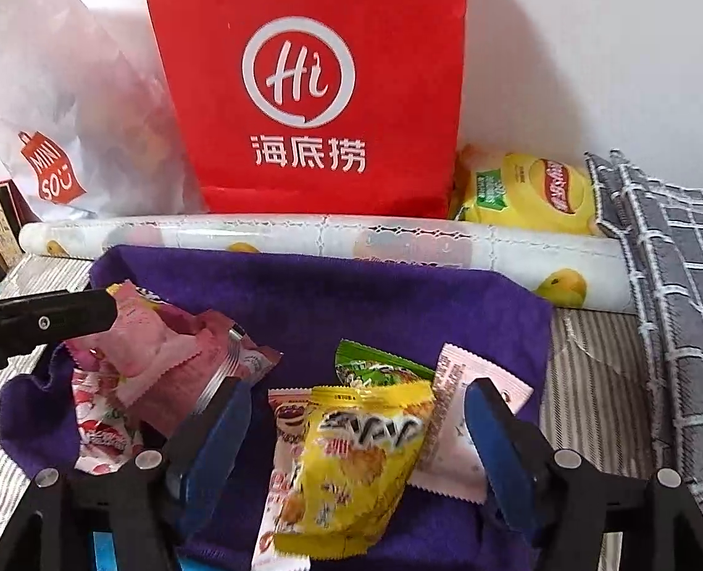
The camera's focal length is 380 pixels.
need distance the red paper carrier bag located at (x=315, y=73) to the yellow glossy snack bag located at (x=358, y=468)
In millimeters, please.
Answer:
approximately 236 mm
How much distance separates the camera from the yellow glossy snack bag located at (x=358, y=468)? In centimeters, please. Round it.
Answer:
approximately 14 cm
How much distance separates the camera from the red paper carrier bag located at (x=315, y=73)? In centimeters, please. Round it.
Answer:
approximately 23 cm
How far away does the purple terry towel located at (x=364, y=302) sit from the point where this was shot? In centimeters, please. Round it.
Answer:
approximately 27 cm
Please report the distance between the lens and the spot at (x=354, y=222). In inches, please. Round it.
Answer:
approximately 11 in
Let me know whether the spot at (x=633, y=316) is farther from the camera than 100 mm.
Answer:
yes
